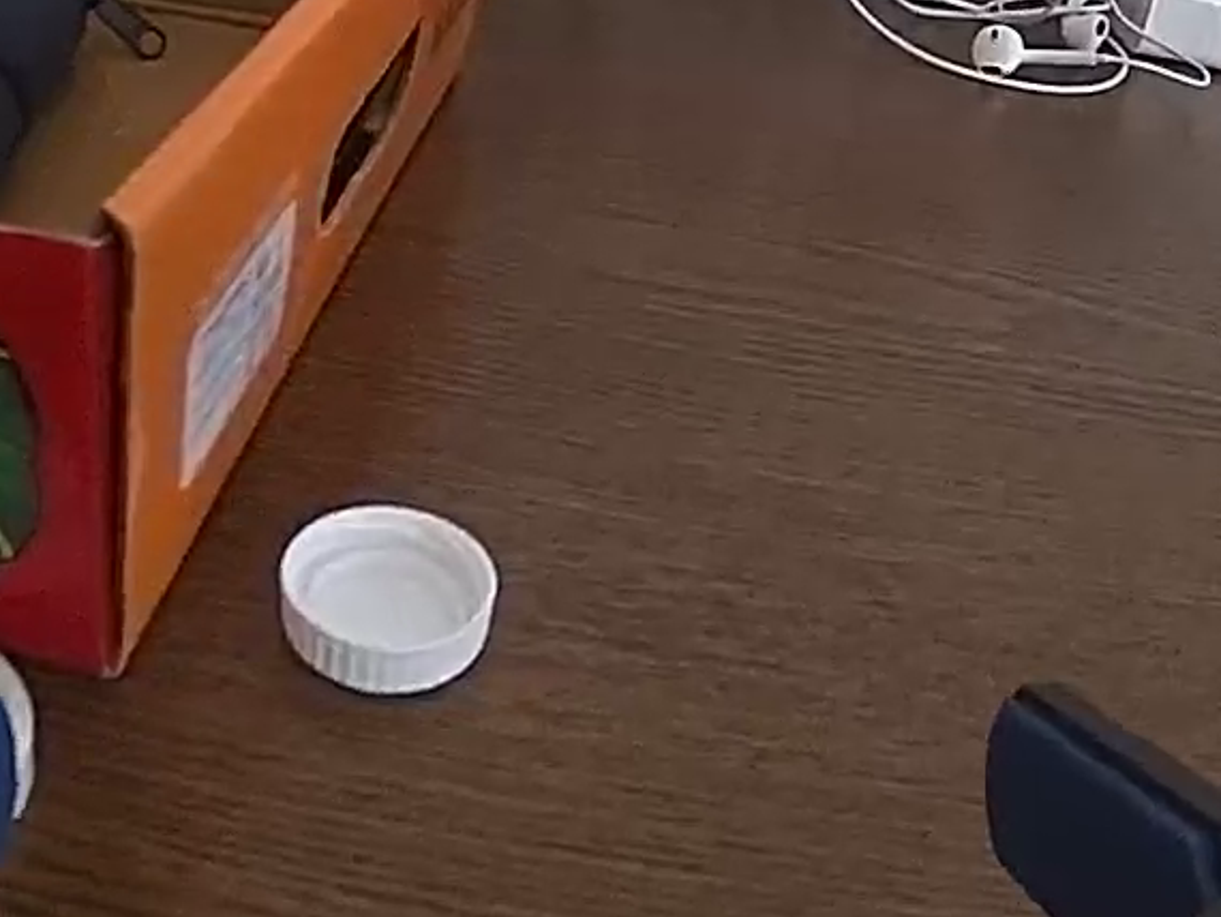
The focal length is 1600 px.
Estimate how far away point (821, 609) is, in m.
0.243
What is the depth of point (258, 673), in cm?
21.7
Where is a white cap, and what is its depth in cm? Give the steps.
Location: (380, 590)
Endpoints: (281, 600), (493, 600)
Apparent size = 493 - 281 = 212 px
Real size ≈ 3.0 cm
Depth = focal length * real size / apparent size = 1600 * 3.0 / 212 = 22.6 cm
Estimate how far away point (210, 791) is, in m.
0.198
